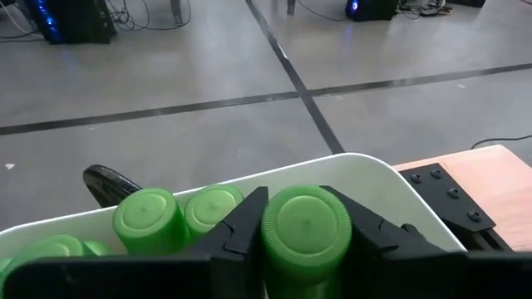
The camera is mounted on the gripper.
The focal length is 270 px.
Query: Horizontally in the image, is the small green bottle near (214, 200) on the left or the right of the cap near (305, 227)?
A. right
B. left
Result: B
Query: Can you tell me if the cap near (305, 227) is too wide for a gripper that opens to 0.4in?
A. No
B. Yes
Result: B
